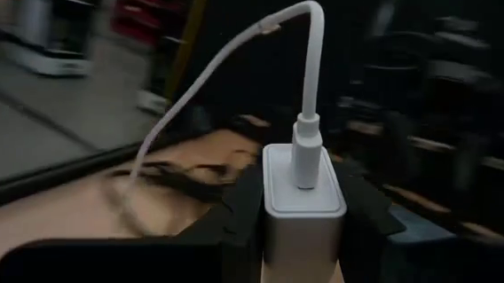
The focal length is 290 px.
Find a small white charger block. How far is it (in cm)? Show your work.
Location: (306, 211)
Edges: (267, 213), (344, 213)
Span in pixels = 344 - 267 = 77 px
True span: about 2.1 cm
Distance = focal length * true span / span in pixels = 290 * 2.1 / 77 = 7.9 cm
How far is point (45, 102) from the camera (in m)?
2.238
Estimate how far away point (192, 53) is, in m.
1.391
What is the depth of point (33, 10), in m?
2.524
